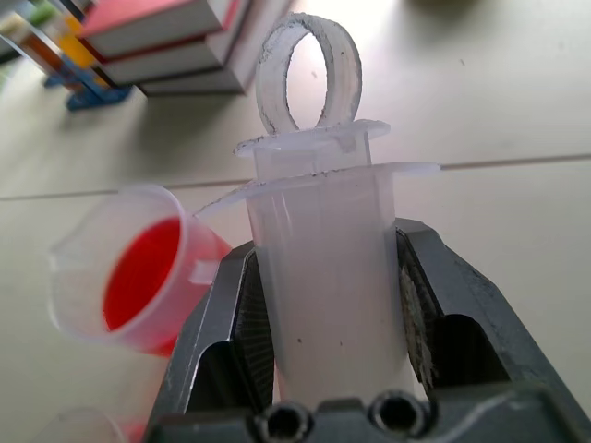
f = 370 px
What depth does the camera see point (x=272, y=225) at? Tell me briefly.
The depth is 0.076 m.
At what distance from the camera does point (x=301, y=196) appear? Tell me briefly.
0.073 m.
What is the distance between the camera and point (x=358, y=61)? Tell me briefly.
0.077 m or so.
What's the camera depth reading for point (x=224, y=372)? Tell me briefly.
It's roughly 0.062 m from the lens.
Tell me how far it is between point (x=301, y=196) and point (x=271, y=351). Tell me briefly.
They're about 0.035 m apart.
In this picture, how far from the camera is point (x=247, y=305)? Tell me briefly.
Point (x=247, y=305) sits about 0.072 m away.
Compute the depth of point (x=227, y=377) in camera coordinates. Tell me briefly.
0.063 m from the camera.
